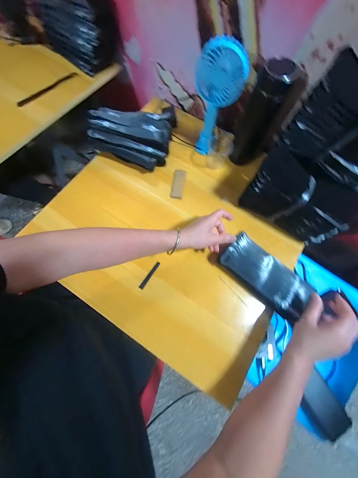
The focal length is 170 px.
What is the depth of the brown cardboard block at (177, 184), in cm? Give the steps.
Opposite edges: (180, 169), (175, 198)
Actual size ≈ 7.8 cm
Apparent size = √((180 - 175)² + (198 - 169)²) = 29 px
Distance from the camera = focal length · actual size / apparent size = 170 · 7.8 / 29 = 45.7 cm
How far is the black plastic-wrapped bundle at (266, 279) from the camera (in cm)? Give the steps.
Opposite edges: (226, 246), (305, 309)
Actual size ≈ 21.9 cm
Apparent size = √((305 - 226)² + (309 - 246)²) = 101 px
Distance from the camera = focal length · actual size / apparent size = 170 · 21.9 / 101 = 36.9 cm
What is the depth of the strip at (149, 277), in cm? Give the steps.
Opposite edges: (158, 262), (140, 288)
Actual size ≈ 7.4 cm
Apparent size = √((158 - 140)² + (288 - 262)²) = 32 px
Distance from the camera = focal length · actual size / apparent size = 170 · 7.4 / 32 = 39.3 cm
